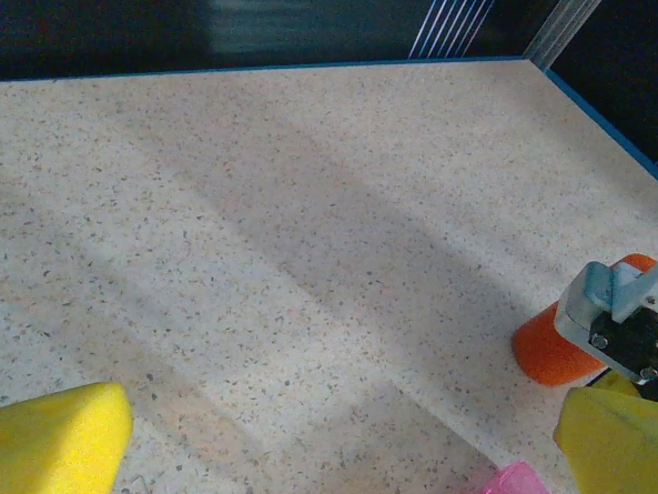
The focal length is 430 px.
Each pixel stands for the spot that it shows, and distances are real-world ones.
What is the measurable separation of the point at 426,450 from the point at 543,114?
506mm

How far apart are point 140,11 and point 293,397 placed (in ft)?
1.122

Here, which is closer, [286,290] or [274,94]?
[286,290]

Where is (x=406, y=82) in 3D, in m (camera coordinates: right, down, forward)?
(0.095, -0.201, 0.528)

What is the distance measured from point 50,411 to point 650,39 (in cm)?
79.4

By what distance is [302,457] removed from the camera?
245 millimetres

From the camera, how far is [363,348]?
0.298m

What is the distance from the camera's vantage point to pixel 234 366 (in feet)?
0.865

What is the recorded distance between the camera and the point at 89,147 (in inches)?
12.90

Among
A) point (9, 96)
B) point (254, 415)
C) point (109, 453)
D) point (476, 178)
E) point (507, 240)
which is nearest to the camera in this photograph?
point (109, 453)

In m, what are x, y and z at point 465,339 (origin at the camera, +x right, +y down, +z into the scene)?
(0.105, 0.071, 0.328)

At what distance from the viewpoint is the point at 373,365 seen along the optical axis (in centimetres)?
29.2

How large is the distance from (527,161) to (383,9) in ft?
0.806

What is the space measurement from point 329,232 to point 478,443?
0.609 ft

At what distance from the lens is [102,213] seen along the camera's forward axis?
29.8cm

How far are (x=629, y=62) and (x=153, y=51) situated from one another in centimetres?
65.4

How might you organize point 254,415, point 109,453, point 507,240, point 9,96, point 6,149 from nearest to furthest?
point 109,453, point 254,415, point 6,149, point 9,96, point 507,240

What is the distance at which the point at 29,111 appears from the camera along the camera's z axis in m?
0.329

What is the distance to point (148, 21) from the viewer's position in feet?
1.247

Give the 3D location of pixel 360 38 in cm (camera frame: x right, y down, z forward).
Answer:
(3.7, -25.0, 51.6)

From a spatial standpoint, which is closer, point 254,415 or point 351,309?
point 254,415

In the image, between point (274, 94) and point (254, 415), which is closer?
point (254, 415)

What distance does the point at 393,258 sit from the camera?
0.354 m
